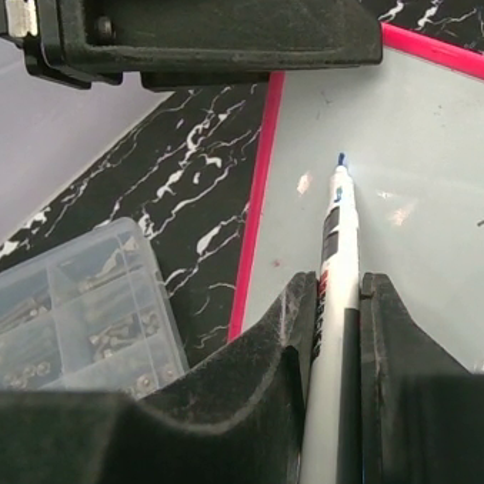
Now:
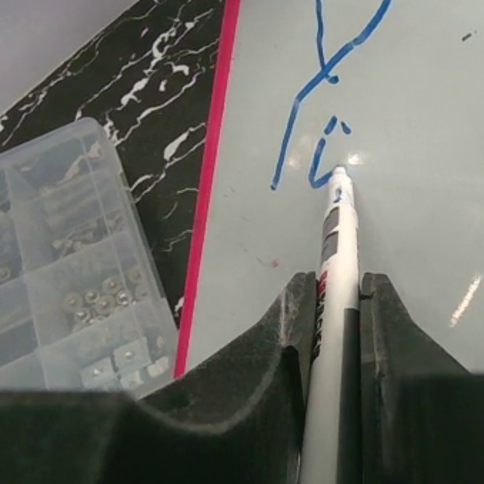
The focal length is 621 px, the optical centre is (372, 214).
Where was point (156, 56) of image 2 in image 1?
[190, 148]
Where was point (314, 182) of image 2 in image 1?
hidden
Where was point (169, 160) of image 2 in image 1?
[201, 254]
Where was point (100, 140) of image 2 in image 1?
[135, 236]
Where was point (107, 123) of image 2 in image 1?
[143, 216]
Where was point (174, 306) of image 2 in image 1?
hidden
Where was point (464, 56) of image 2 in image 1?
[480, 240]
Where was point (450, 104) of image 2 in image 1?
[467, 282]
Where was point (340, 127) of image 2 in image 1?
hidden
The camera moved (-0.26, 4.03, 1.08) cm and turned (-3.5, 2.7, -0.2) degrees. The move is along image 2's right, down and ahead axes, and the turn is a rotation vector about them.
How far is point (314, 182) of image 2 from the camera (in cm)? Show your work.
Match in image 1: hidden, so can't triangulate
Depth ~ 21.0 cm
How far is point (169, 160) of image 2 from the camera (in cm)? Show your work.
Match in image 1: (201, 254)
Lens distortion: small
Without the rotation = (201, 254) rotated by (3.5, -2.7, 0.2) degrees = (169, 216)
Parallax in y = 216 - 160 = 56 px
Pixels from centre = 216 - 214 = 2 px
Depth = (focal length * move down - pixels from centre * move ahead) / parallax = (621 * 4.03 - 2 * 1.08) / 56 = (2502.63 - 2.16) / 56 = 2500.47 / 56 = 44.7 cm
